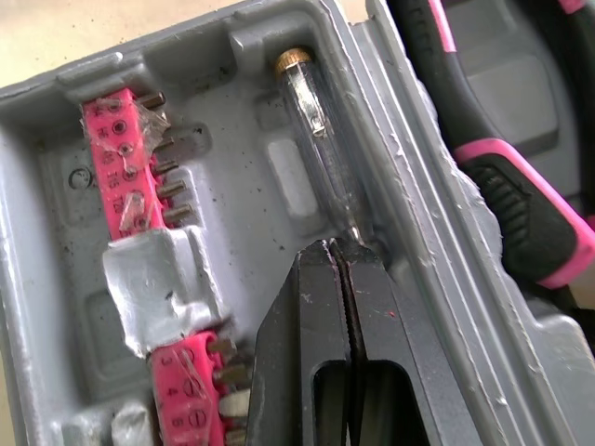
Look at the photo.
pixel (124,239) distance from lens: 9.7 centimeters
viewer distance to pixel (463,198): 9.1 centimeters
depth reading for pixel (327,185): 10.0 centimeters
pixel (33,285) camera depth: 9.8 centimeters
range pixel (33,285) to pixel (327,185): 8.5 centimeters
